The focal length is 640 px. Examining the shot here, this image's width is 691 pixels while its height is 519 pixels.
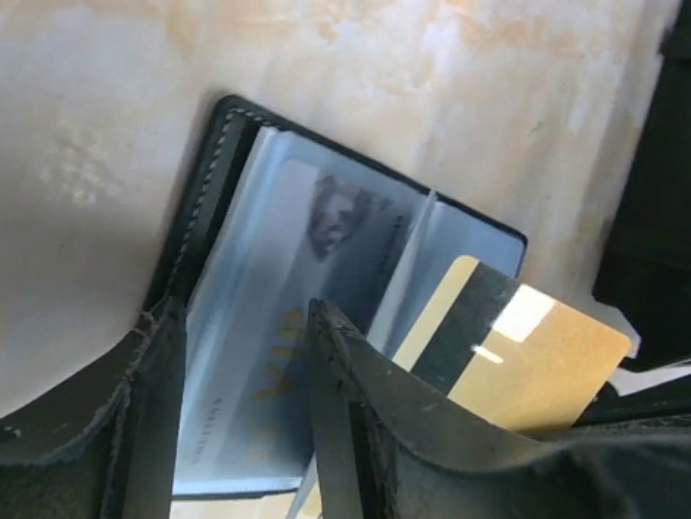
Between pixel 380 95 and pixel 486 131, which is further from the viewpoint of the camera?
pixel 486 131

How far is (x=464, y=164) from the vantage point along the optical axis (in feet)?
0.73

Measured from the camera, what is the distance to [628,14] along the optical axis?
27.9 centimetres

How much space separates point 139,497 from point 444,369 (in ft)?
0.34

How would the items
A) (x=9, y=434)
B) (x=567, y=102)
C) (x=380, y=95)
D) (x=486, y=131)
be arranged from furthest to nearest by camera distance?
(x=567, y=102)
(x=486, y=131)
(x=380, y=95)
(x=9, y=434)

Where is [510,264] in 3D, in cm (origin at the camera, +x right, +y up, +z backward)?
(5.8, -0.2, -24.2)

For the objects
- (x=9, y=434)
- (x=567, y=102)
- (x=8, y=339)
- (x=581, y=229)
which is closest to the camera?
(x=9, y=434)

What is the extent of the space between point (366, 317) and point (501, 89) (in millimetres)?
98

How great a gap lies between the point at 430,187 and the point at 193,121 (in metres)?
0.09

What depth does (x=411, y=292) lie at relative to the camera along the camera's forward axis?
0.20m

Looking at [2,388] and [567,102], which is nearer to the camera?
[2,388]

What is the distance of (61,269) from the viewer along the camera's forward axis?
5.06 inches

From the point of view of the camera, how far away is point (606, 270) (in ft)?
1.06

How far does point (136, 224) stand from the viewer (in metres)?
0.14

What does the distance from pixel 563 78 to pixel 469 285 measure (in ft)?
0.42

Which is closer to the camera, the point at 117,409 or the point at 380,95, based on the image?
the point at 117,409

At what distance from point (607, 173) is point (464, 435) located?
0.833 feet

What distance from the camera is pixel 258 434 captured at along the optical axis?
171mm

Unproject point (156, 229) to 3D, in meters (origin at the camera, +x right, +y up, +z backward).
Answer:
(-0.044, 0.007, -0.143)

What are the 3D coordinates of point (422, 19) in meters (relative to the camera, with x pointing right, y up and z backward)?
(0.022, 0.070, -0.189)

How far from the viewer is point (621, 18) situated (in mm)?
275

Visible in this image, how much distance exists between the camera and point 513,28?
224mm

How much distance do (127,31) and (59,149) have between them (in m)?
0.03
